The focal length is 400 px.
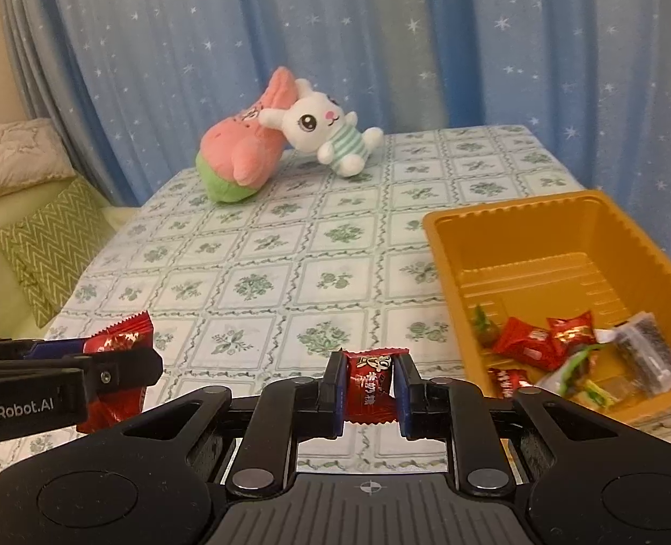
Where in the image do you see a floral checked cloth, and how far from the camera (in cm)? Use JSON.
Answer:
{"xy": [263, 282], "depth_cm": 48.5}

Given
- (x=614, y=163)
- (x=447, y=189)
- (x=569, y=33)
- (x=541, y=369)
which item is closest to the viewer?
(x=541, y=369)

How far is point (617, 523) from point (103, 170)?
166.1cm

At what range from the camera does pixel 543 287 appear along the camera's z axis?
37.4cm

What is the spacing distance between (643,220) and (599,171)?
0.166m

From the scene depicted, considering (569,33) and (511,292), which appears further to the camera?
(569,33)

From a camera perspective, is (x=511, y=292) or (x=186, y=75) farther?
(x=186, y=75)

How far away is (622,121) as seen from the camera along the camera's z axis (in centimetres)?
66.2

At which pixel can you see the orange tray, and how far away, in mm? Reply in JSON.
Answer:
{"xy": [623, 264], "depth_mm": 328}

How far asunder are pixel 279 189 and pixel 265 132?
0.106 metres

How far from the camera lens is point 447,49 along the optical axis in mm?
743

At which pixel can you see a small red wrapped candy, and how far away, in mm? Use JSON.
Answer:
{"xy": [371, 381], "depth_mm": 127}

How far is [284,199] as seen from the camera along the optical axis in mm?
649

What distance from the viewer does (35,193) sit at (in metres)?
1.131

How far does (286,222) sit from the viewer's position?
581 millimetres

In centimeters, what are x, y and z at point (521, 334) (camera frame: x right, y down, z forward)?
(15.2, 5.2, 30.4)

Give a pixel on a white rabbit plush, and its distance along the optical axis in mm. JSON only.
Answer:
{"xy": [325, 126], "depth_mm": 617}

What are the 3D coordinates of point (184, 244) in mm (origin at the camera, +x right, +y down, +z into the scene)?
(-237, -43, 599)

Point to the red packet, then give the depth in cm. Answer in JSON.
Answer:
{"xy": [121, 340], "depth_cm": 17.1}

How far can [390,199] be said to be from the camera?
1.874 ft

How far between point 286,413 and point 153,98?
4.216ft

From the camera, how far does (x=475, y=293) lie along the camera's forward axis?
0.391 meters
